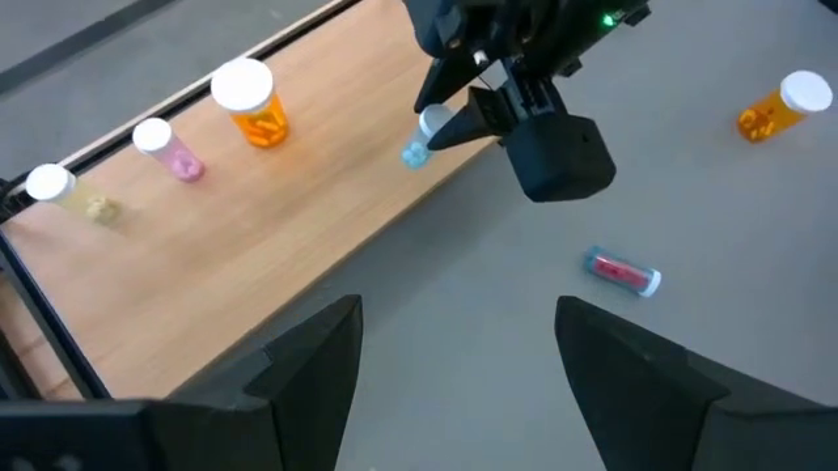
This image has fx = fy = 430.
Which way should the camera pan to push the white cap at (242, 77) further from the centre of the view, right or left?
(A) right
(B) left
A

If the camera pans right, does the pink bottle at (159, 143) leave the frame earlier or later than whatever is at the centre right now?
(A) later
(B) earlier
B

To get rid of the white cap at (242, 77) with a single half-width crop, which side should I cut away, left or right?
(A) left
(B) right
A

